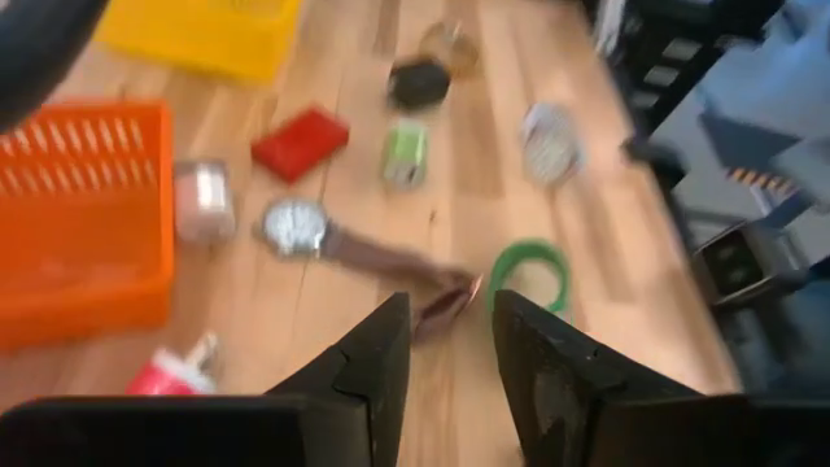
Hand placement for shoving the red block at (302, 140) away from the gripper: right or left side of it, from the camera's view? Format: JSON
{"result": "right"}
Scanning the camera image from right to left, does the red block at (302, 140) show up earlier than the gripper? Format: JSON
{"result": "no"}
